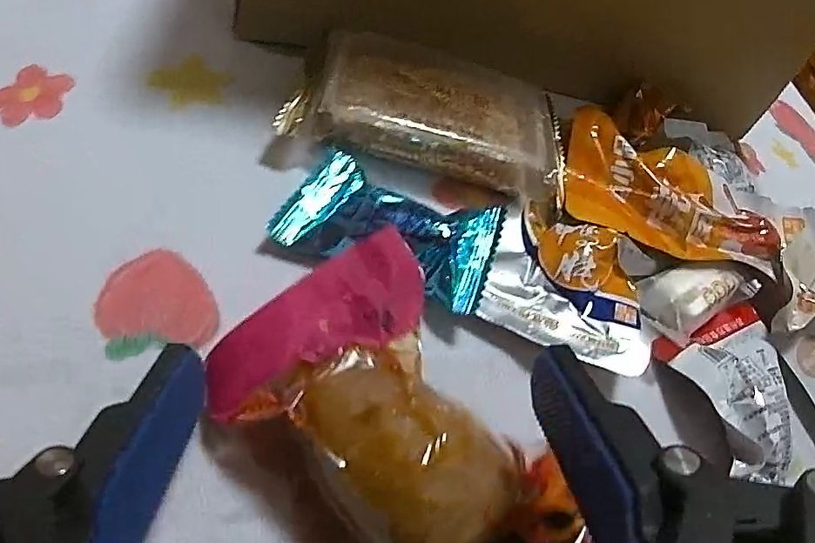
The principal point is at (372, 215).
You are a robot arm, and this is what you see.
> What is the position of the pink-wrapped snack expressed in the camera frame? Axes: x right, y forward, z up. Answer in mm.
6, 93, -45
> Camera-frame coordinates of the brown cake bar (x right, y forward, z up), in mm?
20, 184, 35
